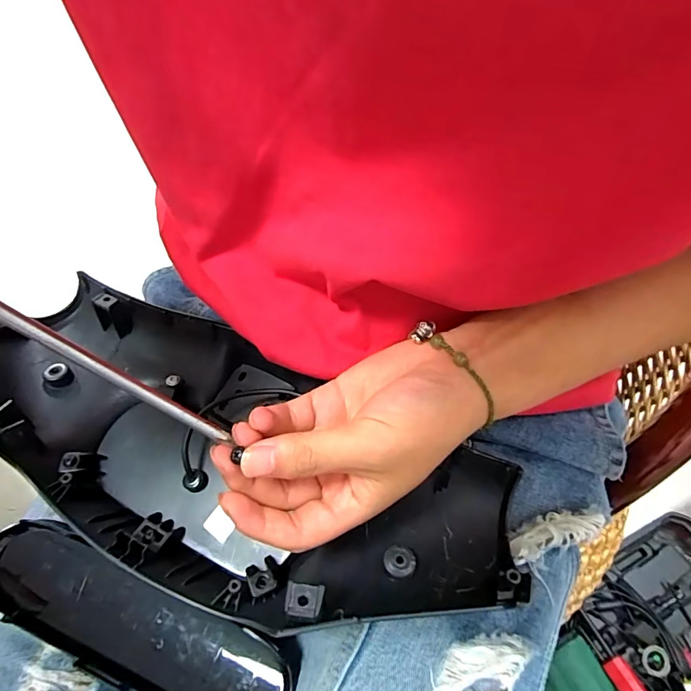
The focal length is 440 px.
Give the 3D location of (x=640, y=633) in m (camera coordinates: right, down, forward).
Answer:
(0.410, 0.401, 0.601)

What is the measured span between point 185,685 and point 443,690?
0.147 m

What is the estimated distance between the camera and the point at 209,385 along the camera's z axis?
0.325m

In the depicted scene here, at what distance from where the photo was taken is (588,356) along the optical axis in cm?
22.2

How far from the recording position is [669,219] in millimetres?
164

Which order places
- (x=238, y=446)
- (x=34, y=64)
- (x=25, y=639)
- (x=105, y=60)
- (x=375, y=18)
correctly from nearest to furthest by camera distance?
(x=375, y=18), (x=238, y=446), (x=105, y=60), (x=25, y=639), (x=34, y=64)

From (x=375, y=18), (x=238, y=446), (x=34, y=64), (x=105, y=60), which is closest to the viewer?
(x=375, y=18)

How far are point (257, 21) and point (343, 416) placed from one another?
181 mm

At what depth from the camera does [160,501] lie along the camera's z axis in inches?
10.93

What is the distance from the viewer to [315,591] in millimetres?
203

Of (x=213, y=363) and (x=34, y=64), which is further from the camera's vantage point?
(x=34, y=64)

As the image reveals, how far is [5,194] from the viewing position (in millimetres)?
1645

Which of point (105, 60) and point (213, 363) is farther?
point (213, 363)

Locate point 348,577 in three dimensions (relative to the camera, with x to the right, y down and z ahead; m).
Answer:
(0.002, 0.132, 0.244)

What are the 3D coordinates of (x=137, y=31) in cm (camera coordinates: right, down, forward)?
(-9.0, -13.5, 19.9)

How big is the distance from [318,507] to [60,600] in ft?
0.584

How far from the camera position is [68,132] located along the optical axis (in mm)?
1869

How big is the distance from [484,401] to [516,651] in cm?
13.1

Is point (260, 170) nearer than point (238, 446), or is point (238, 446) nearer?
point (238, 446)

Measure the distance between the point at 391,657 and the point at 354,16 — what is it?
11.21 inches

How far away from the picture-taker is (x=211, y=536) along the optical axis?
10.45 inches

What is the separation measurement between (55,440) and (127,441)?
0.140 ft

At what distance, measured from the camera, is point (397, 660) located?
22.1cm
